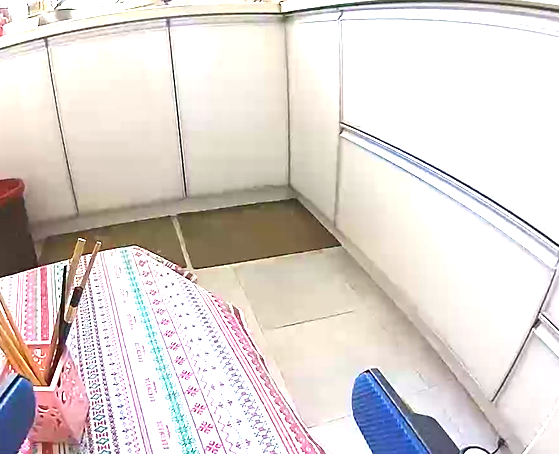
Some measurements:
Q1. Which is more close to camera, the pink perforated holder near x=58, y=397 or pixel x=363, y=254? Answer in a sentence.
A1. The nearer one is the pink perforated holder near x=58, y=397.

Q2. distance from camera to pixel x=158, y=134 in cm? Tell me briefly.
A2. Around 128.1 cm.

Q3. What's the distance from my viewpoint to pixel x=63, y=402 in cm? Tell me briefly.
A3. About 32.8 cm from the camera.

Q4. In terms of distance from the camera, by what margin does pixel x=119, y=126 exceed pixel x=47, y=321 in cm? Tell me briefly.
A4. 69.1 cm, approximately.

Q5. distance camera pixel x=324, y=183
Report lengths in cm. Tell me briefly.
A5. 124.8 cm, roughly.

